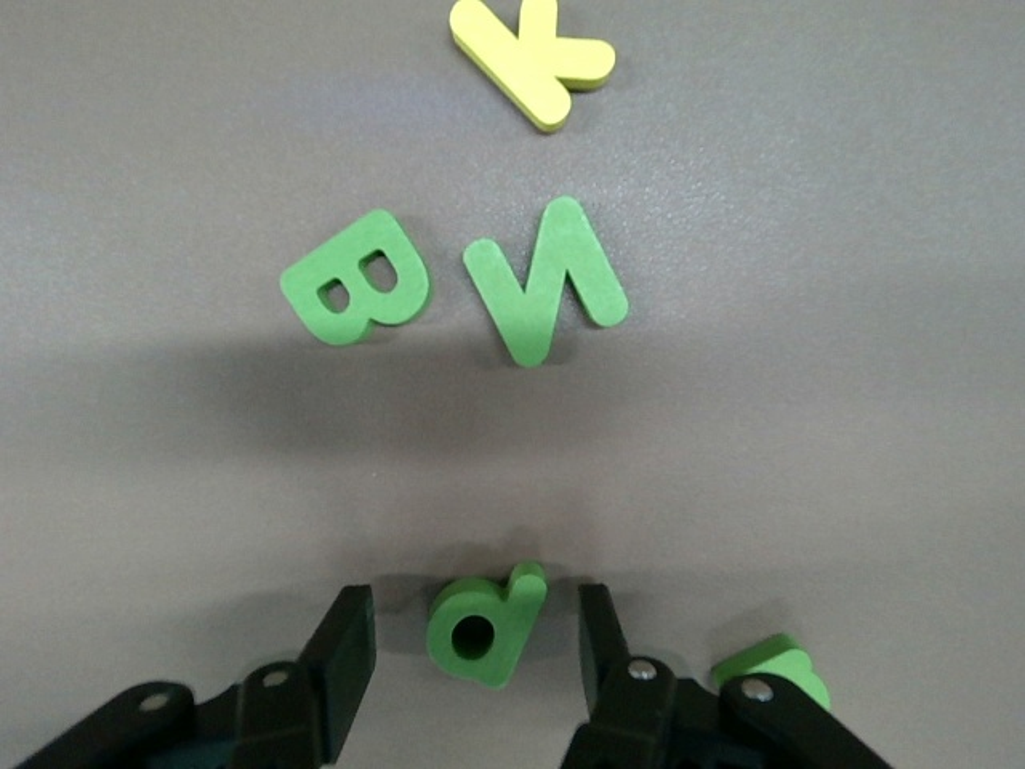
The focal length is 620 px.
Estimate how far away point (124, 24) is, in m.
0.14
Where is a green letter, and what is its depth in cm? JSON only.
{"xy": [567, 249], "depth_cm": 14.0}
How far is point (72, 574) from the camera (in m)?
0.16
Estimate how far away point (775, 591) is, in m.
0.16
